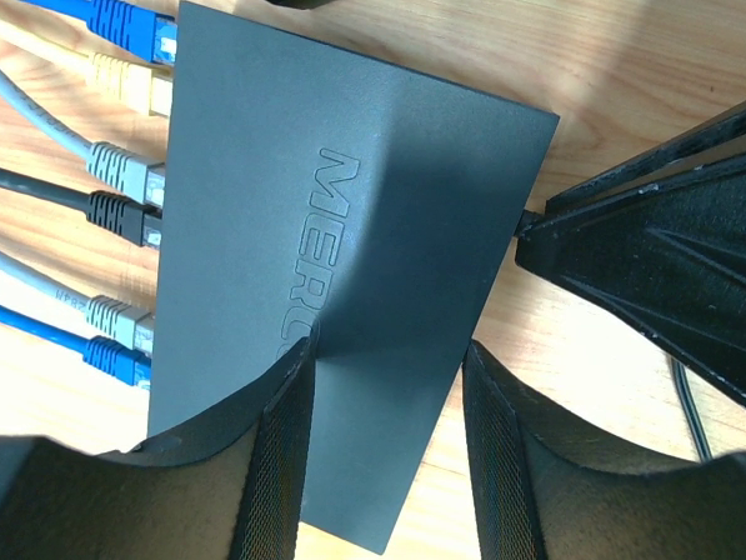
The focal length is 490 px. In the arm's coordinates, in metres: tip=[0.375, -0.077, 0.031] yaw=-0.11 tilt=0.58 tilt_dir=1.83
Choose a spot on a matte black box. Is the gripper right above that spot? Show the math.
Matte black box: at (349, 190)
Spot straight below the gripper: (390, 355)
Offset right in the image ≈ -0.009 m
Offset up in the image ≈ 0.050 m
Image right, in the arm's axes = (cos(yaw), sin(yaw)) = (cos(-0.11), sin(-0.11)) = (0.994, -0.110)
Image up, in the arm's axes = (-sin(yaw), cos(yaw)) = (0.110, 0.994)
Move = offset right × image right + offset up × image up = -0.009 × (0.994, -0.110) + 0.050 × (0.110, 0.994) = (-0.003, 0.051) m
New position = tip + move = (0.375, -0.077) + (-0.003, 0.051) = (0.372, -0.026) m
Distance to move = √((-0.003)² + 0.051²) = 0.051 m
Lined up (within 0.02 m)? 0.051 ≥ 0.02, so no
